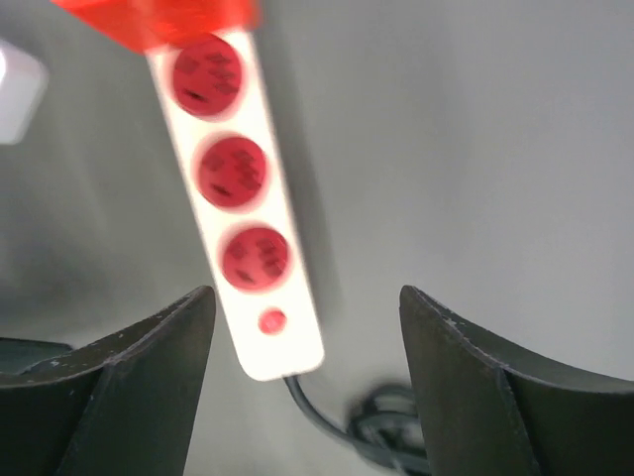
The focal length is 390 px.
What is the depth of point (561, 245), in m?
0.24
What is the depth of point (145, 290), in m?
0.23
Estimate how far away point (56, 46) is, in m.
0.20
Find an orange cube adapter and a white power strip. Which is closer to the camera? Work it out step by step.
Orange cube adapter: pixel (137, 30), depth ≈ 14.7 cm
White power strip: pixel (210, 84), depth ≈ 17.5 cm
Depths: 14.7 < 17.5
Closer to the camera: orange cube adapter
